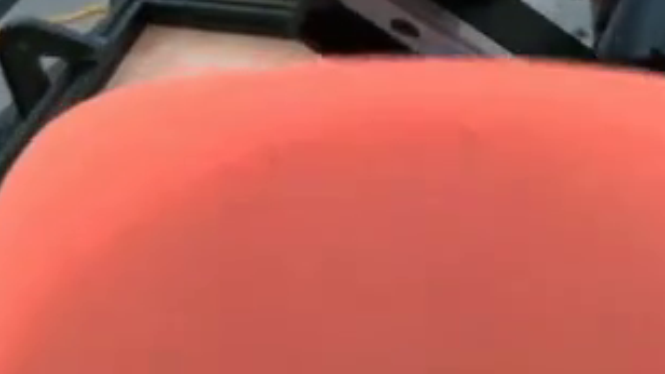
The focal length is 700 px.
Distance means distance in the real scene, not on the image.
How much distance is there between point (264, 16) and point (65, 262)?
46.3 centimetres

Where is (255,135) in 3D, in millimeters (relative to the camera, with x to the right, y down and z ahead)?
(-7, -4, 61)

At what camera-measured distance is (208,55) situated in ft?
1.642

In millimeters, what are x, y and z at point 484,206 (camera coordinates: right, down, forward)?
(13, 2, 60)

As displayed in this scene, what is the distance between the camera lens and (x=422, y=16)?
0.449 feet

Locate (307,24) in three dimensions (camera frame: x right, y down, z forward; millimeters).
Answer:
(-5, -34, 150)

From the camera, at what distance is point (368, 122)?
0.200 feet

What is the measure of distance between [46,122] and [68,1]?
75.47 inches

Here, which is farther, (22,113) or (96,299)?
(22,113)

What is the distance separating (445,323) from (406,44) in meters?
0.092

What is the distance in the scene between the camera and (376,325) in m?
0.059

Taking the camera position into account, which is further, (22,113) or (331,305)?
(22,113)

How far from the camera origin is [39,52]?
1.565 ft

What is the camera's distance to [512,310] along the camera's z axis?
2.35 inches

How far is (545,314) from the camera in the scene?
60 mm

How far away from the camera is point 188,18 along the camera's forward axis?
519 mm

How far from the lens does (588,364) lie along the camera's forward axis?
0.060 metres

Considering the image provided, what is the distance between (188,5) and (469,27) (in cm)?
41.3

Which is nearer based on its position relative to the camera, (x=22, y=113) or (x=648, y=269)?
(x=648, y=269)
